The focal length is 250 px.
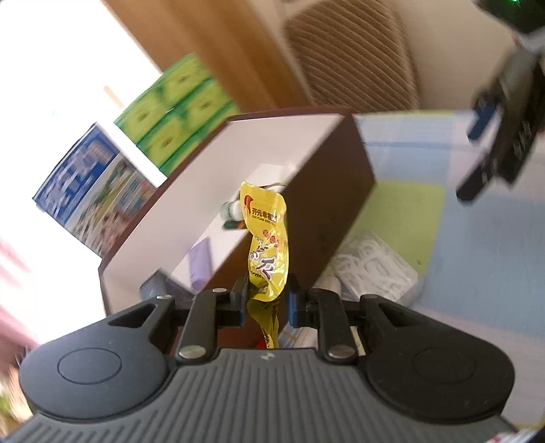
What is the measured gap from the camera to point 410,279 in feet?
0.624

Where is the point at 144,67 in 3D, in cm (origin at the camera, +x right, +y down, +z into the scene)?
(-34.2, -41.8, 55.8)

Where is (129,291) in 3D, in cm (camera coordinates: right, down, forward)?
(-22.8, 12.2, 36.3)

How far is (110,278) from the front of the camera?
0.339 meters

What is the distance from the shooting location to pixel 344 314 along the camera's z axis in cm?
8.0

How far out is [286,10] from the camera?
69.2cm

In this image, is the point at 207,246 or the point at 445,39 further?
the point at 445,39

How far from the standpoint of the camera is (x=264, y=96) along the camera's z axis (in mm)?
844

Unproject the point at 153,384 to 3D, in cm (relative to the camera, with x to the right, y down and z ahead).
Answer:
(-2.6, 3.8, 4.4)

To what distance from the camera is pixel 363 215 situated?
0.952ft

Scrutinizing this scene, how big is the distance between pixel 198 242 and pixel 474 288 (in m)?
0.404

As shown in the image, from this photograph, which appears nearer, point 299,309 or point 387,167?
point 299,309

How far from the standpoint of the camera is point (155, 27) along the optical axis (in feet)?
1.706

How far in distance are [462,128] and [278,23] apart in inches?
32.04

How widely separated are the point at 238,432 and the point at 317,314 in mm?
63

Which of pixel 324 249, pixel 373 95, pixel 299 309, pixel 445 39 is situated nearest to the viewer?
pixel 299 309

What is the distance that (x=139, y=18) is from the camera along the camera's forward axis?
479mm

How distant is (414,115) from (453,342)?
0.408 m

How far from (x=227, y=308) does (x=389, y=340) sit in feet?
0.206

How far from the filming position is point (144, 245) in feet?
1.210

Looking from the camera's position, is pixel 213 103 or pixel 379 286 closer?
pixel 379 286

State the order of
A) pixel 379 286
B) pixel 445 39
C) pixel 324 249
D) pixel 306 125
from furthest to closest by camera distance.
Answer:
1. pixel 445 39
2. pixel 306 125
3. pixel 324 249
4. pixel 379 286

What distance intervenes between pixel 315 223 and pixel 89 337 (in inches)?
8.05
